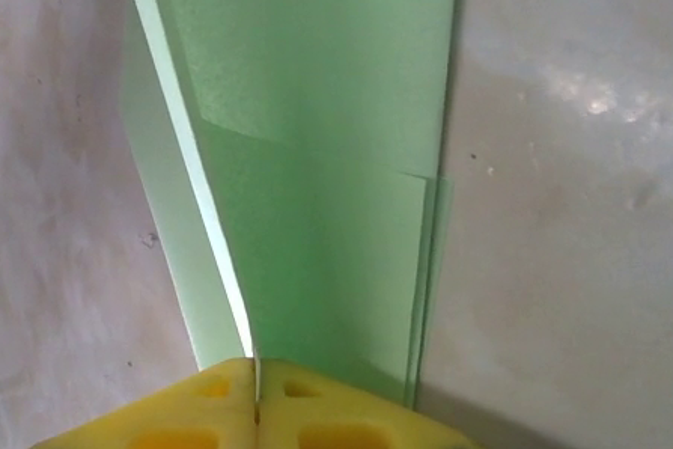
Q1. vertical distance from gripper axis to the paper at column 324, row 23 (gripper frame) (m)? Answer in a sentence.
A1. In the gripper frame, the vertical correction needed to align with the paper at column 324, row 23 is 0.054 metres up.

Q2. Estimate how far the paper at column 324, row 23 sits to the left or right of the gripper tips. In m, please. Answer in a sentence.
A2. Measured sideways from the fingers, the position of the paper at column 324, row 23 is 0.010 metres to the right.

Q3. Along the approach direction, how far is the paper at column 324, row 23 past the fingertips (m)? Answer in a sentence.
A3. The paper at column 324, row 23 lies ahead of the gripper tips, along the gripper axis, by 0.016 metres.

